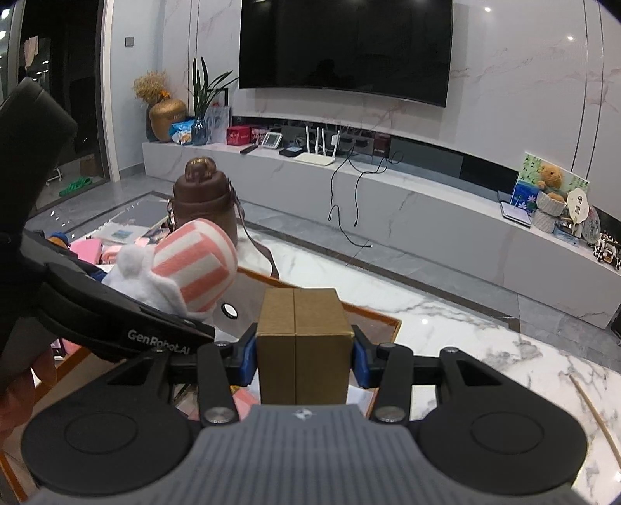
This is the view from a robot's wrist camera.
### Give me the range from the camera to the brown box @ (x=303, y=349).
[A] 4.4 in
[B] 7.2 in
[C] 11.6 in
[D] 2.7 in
A

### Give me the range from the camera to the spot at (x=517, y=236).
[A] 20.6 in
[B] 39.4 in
B

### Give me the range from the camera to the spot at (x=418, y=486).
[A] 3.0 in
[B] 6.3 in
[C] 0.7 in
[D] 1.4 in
D

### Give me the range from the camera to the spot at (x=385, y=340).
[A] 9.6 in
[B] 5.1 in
A

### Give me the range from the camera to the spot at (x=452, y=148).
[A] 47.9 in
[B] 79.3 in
A

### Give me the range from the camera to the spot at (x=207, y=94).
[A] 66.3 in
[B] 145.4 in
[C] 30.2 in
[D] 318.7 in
A

